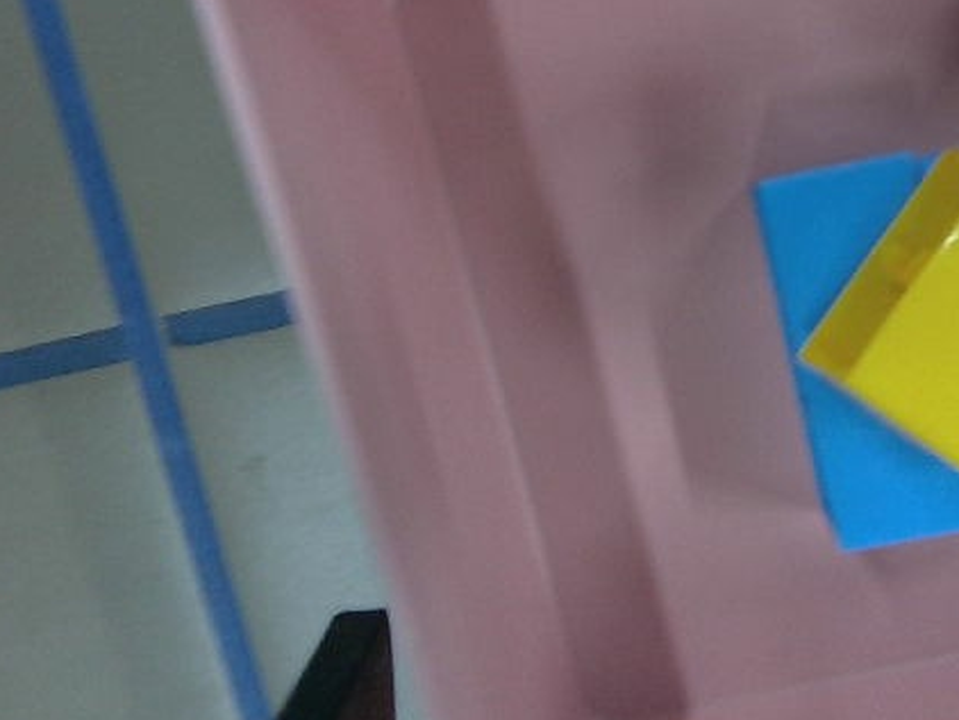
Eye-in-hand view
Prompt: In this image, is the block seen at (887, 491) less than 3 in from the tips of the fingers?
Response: No

